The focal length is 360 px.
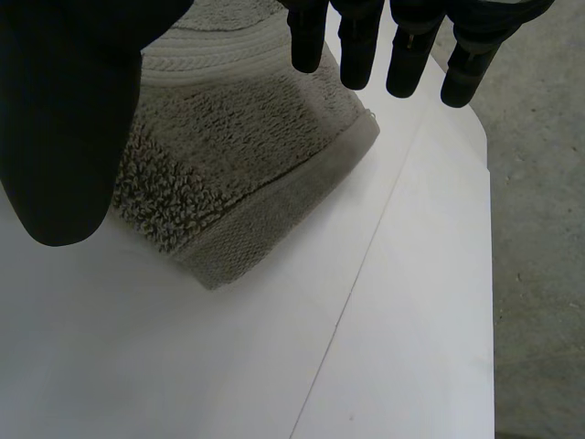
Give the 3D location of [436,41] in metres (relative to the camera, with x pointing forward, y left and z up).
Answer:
(0.552, -0.227, 0.271)

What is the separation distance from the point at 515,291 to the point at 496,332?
136mm

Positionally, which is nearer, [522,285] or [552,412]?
[522,285]

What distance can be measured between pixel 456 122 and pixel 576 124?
23.1cm

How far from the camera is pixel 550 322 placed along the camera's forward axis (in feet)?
2.450

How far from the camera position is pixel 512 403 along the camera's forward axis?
3.040 ft

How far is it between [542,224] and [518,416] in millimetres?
614

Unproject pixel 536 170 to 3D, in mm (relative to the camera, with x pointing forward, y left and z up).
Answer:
(599, -414, 77)

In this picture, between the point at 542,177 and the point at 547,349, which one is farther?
the point at 547,349

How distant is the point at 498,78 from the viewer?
54.9 centimetres

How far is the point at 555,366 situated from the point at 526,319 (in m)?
0.150

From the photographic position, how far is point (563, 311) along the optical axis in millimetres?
720

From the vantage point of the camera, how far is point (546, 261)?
0.678 metres

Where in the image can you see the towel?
(238,174)

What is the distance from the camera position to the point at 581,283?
2.202ft

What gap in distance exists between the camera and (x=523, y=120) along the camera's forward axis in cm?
56.6

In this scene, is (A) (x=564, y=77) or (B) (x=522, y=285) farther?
(B) (x=522, y=285)

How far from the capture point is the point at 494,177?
63.3 cm
